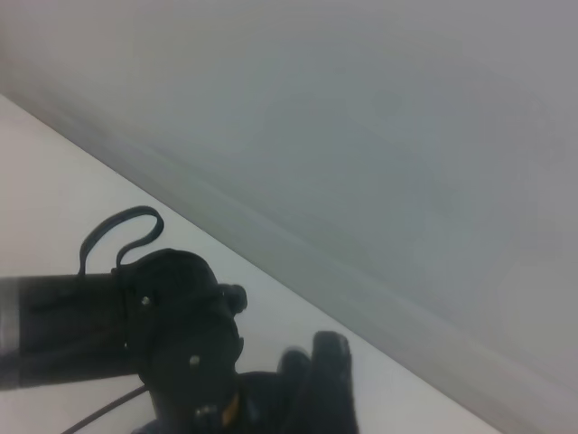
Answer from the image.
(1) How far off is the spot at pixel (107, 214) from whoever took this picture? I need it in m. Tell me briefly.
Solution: The spot at pixel (107, 214) sits about 0.735 metres away.
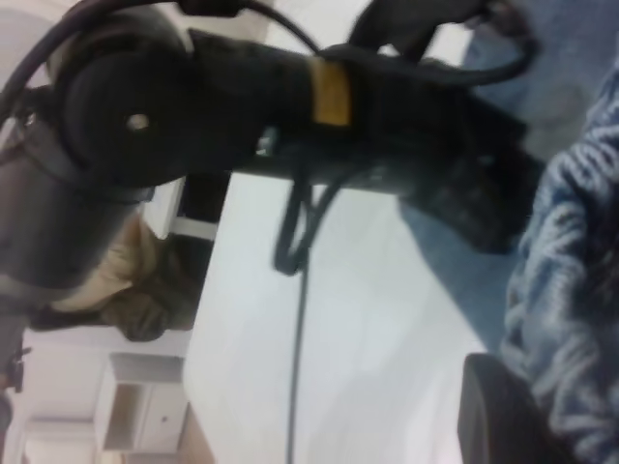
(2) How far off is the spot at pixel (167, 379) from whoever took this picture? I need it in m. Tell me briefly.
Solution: The spot at pixel (167, 379) sits about 2.934 metres away.
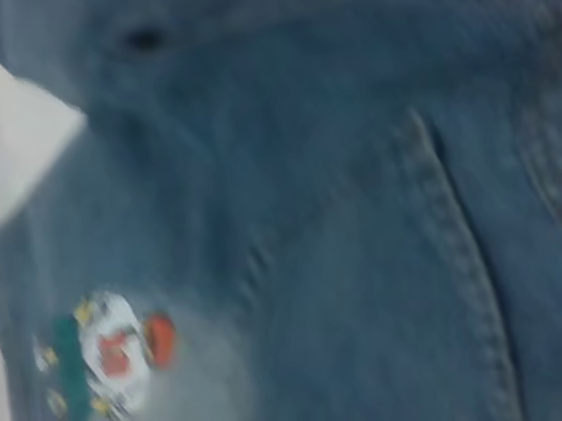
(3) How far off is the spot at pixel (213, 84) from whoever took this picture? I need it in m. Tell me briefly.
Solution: The spot at pixel (213, 84) sits about 0.354 metres away.
